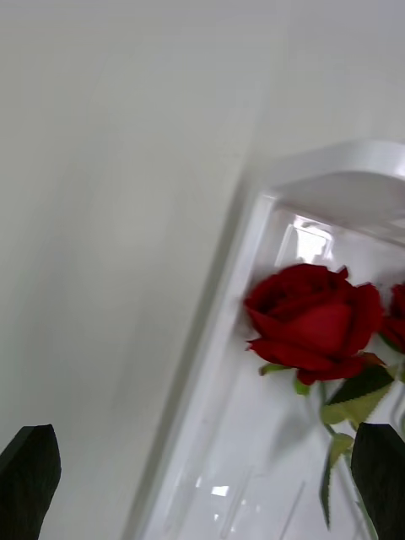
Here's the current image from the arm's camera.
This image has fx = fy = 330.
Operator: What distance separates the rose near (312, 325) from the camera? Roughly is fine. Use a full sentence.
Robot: The rose near (312, 325) appears at a camera distance of 19 centimetres.
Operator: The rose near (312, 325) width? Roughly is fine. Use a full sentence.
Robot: To grasp the rose near (312, 325), the gripper must open about 7 centimetres.
